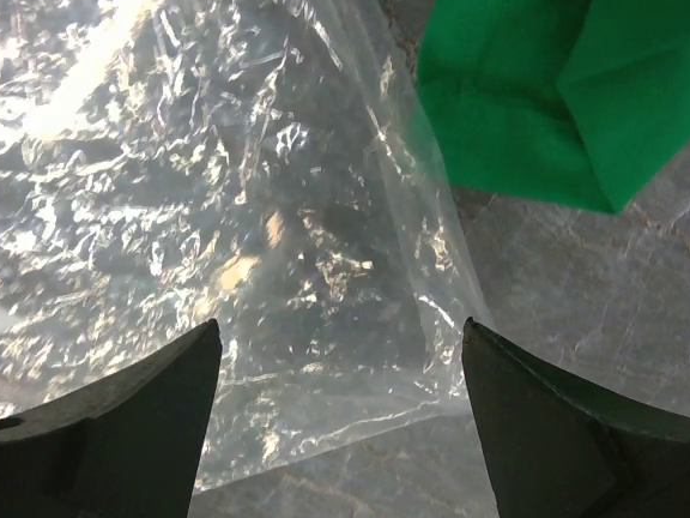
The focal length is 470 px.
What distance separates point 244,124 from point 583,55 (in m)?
0.107

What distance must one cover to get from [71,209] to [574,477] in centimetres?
17.8

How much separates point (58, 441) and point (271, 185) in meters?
0.119

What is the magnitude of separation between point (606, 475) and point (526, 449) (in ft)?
0.103

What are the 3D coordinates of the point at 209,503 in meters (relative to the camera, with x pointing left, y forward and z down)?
(0.070, 0.236, 0.125)

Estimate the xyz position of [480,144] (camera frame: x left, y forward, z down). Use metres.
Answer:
(-0.047, 0.162, -0.039)

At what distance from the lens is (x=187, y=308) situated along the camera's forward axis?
0.191 metres

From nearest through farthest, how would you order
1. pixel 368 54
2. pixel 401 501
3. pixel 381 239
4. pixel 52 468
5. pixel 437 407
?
1. pixel 52 468
2. pixel 368 54
3. pixel 381 239
4. pixel 437 407
5. pixel 401 501

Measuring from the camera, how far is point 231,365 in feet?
0.664

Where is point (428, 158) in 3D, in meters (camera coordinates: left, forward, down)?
(-0.030, 0.167, -0.036)

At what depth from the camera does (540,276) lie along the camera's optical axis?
18.9 cm

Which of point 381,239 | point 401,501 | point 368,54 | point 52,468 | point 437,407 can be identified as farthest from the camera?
point 401,501

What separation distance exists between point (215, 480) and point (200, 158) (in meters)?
0.160

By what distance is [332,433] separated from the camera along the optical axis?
0.219 metres

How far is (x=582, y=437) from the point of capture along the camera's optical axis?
0.075 meters

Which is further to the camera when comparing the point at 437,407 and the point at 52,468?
the point at 437,407

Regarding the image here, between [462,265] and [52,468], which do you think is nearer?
[52,468]

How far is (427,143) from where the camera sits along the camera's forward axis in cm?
16.5

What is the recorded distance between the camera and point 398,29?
0.152 meters

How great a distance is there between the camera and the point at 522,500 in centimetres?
10.0

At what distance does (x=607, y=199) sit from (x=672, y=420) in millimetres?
109

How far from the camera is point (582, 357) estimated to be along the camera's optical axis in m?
0.206
